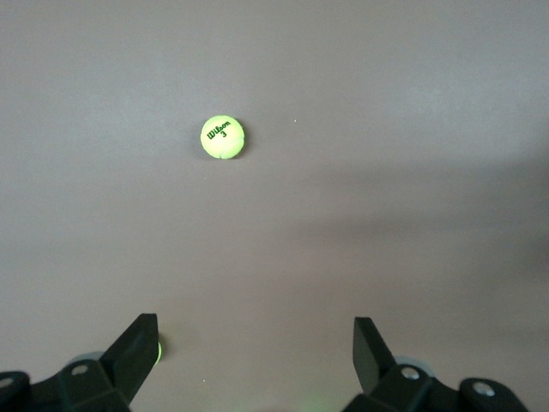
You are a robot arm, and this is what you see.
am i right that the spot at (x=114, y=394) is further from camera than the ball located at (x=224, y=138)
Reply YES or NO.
NO
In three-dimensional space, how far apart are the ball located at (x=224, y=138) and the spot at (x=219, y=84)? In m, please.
0.110 meters
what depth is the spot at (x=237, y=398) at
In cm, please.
66.9 centimeters
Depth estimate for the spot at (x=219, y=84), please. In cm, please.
55.0 centimeters
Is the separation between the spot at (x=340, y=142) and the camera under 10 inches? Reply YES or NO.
NO
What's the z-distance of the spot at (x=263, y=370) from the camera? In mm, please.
657 millimeters
